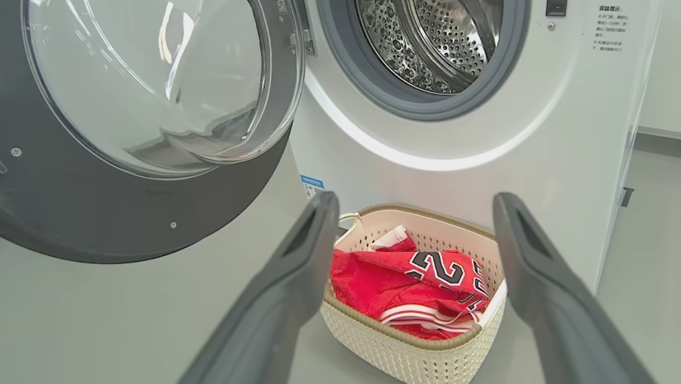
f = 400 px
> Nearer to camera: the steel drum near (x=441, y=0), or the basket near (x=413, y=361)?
Going with the basket.
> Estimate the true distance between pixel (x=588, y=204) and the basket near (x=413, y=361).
About 322 mm, straight-line.
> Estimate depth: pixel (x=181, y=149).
I'd estimate 485 mm.
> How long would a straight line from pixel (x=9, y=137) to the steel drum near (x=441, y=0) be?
Best guess: 558 mm.
